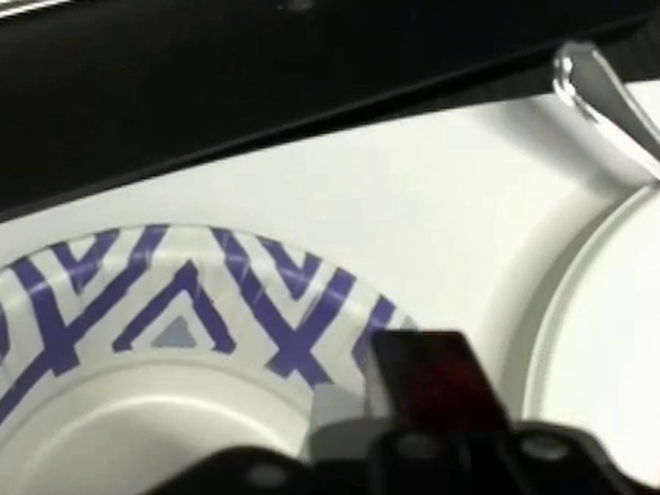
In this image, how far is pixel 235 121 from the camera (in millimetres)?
298

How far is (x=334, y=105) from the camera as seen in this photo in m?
0.31

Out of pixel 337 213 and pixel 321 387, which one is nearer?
pixel 321 387

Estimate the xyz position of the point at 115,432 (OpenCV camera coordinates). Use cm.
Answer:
(-5.1, 4.4, 25.2)

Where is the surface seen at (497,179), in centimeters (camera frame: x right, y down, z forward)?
(4.8, -1.9, 31.8)

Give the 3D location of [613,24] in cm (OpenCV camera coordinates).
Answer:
(8.8, -7.0, 35.1)

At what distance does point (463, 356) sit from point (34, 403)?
4.89 inches

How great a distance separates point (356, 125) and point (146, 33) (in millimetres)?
67

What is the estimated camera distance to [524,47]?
33.6 centimetres

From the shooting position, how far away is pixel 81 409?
0.825 feet

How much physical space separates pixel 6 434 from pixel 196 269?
58 mm

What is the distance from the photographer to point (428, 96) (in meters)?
0.33

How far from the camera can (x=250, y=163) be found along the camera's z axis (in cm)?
29.6

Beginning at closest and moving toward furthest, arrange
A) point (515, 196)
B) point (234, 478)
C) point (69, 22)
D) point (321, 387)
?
1. point (234, 478)
2. point (321, 387)
3. point (69, 22)
4. point (515, 196)

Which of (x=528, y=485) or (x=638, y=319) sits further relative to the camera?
(x=638, y=319)

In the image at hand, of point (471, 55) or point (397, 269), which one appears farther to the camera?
point (471, 55)

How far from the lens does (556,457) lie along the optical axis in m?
0.13

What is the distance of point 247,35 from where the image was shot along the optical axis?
309 millimetres

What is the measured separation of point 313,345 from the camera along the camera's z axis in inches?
10.09

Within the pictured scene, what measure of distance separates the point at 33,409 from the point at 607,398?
0.15m

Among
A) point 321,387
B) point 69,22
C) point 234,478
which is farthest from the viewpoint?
point 69,22

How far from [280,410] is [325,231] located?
0.06m
